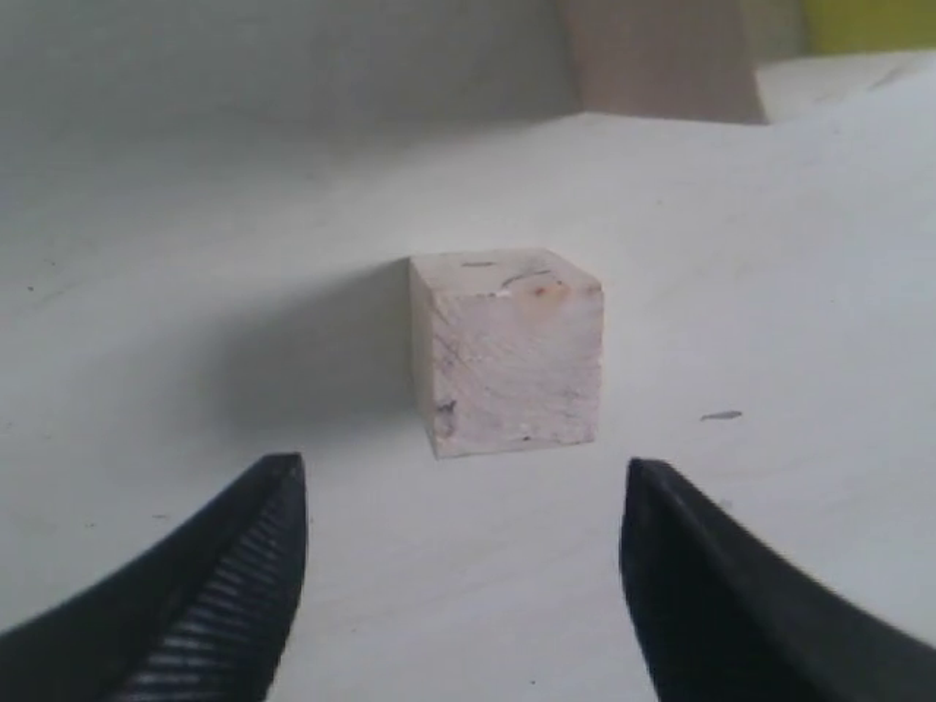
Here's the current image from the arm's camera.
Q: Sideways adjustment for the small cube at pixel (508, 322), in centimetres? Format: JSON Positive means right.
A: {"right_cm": 0.8}
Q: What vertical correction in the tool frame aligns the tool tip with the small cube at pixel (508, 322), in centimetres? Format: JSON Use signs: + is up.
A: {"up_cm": 1.5}
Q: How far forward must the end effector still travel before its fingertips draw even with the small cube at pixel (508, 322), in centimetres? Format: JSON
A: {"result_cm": 4.7}
